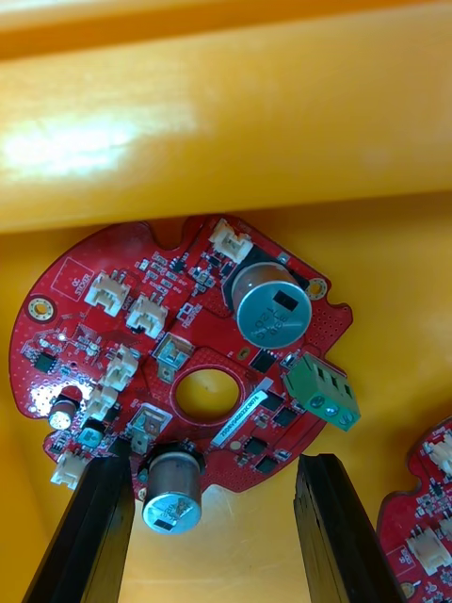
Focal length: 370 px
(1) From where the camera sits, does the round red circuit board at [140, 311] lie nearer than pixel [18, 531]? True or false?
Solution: true
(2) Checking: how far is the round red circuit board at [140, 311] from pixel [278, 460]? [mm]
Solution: 68 mm
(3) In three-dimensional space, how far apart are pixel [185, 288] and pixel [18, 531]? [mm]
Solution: 104 mm
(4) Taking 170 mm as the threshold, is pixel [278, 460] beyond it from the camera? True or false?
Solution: false
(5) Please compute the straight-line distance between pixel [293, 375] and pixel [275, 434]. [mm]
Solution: 24 mm
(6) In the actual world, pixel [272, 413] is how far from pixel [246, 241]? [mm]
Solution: 54 mm
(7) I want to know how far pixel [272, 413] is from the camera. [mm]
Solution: 109 mm
